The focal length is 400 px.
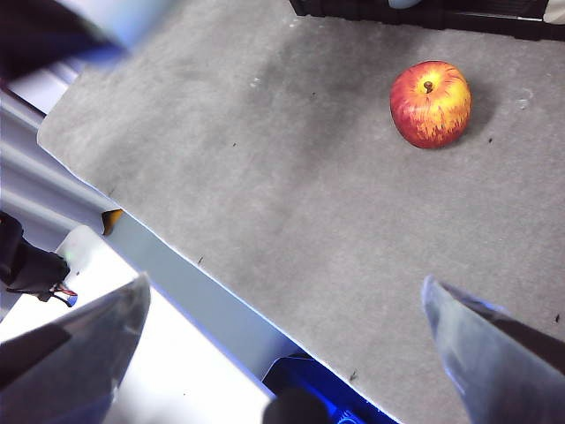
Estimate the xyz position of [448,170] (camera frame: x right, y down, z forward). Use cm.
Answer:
(15.1, -3.9, 38.0)

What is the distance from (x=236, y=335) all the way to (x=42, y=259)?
852 mm

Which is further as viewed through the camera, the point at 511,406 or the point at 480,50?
the point at 480,50

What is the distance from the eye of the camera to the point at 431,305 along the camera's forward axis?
5.04 inches

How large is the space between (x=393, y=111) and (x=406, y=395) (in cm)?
24.8

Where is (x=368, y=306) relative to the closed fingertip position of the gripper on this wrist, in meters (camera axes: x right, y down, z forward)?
(0.071, 0.061, 0.226)

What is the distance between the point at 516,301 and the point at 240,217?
0.287 metres

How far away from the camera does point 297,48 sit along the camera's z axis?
547 millimetres

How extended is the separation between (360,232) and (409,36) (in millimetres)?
248

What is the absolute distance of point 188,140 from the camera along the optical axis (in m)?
0.567

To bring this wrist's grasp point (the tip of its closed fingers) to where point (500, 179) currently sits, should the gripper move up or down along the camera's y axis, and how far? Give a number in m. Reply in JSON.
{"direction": "up", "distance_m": 0.053}

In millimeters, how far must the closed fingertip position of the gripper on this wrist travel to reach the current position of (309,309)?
259

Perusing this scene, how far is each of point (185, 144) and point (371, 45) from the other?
28.0cm

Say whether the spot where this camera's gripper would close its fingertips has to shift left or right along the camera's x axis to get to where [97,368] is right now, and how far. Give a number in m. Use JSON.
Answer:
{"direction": "left", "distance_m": 0.048}

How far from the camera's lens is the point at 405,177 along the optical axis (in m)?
0.396

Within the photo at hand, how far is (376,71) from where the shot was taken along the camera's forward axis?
1.536 ft

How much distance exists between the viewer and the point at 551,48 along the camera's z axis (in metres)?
0.386

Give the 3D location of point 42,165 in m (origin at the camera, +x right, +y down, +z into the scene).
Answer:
(-0.870, -0.159, 1.411)

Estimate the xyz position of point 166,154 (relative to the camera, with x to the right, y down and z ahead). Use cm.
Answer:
(-17.7, -8.2, 57.5)

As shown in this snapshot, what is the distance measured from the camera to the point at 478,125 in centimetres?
38.6

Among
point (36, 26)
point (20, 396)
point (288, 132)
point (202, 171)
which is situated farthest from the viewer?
point (202, 171)

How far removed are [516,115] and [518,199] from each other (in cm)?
8.7

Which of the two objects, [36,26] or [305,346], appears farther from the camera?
[305,346]

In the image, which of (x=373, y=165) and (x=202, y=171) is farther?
(x=202, y=171)

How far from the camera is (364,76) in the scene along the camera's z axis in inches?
18.62

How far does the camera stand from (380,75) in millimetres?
462

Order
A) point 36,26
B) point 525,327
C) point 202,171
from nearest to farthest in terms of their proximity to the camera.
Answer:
point 525,327, point 36,26, point 202,171
